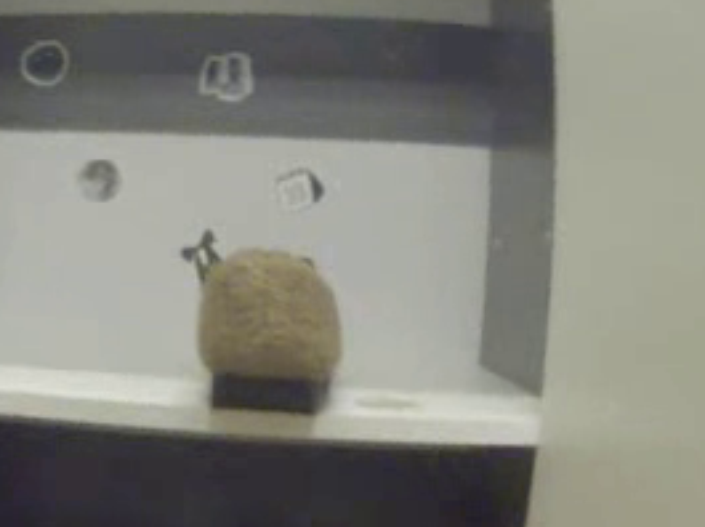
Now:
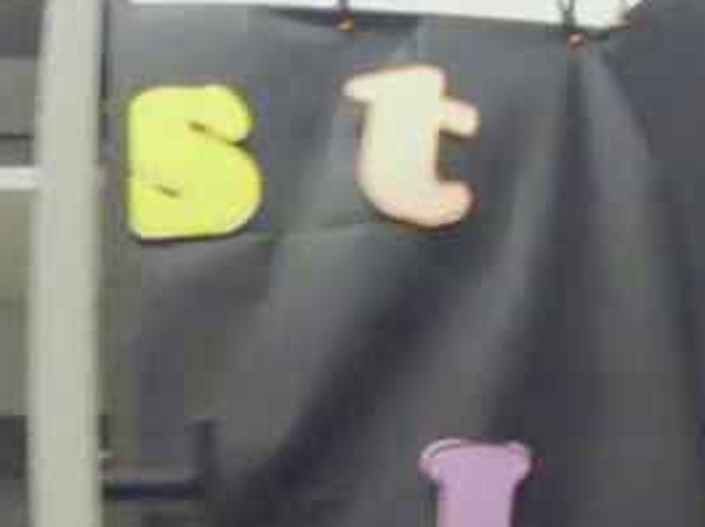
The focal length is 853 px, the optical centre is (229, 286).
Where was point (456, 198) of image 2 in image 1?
out of view
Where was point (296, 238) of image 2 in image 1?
out of view
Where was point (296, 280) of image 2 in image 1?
out of view
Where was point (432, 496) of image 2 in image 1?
out of view
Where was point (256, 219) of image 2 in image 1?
out of view
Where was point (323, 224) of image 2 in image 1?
out of view
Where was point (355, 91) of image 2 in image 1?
out of view
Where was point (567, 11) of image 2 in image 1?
out of view
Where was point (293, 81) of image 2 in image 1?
out of view
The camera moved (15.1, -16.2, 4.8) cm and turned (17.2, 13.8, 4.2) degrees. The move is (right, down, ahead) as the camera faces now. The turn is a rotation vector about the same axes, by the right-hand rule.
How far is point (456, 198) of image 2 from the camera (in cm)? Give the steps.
Same point in image 1: out of view, so can't triangulate
Depth ≈ 113.7 cm
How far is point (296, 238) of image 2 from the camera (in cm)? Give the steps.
Same point in image 1: out of view, so can't triangulate
Depth ≈ 110.9 cm
